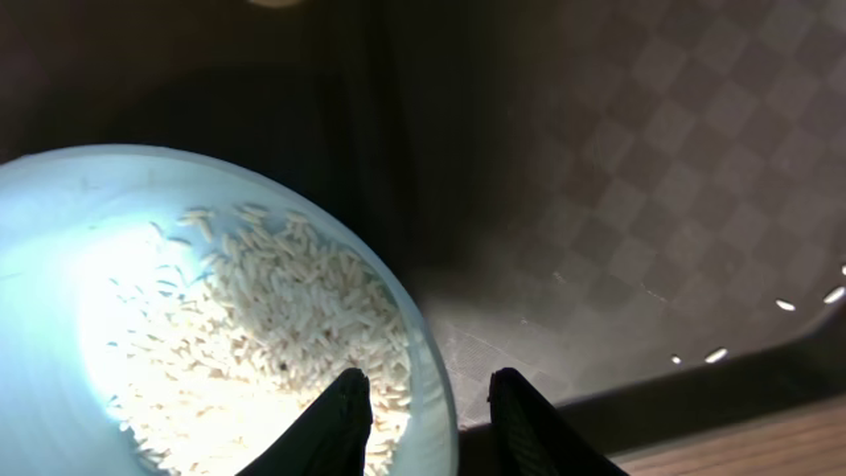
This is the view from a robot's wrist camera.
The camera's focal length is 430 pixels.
### Describe the move, relative to the hand, that would put the fingertips at the brown tray at 621,198.
58 millimetres right, 28 millimetres up and 46 millimetres forward.

### need to line the fingers up with the white bowl at 54,251, which way, left or right?
Left.

### Say whether the loose rice at 265,311 is left of the gripper.
Yes.

### I'm the arm. In my wrist camera, how far is the loose rice at 265,311 above or below where I'm pointing?
3 millimetres up.

### Give me the range from the camera to the loose rice at 265,311.
117 millimetres.

